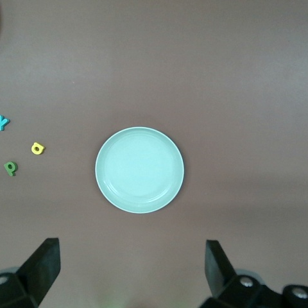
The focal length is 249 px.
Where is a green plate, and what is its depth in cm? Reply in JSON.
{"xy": [139, 168], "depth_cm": 57.3}
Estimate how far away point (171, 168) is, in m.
0.57
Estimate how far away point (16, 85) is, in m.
0.55
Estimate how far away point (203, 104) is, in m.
0.55
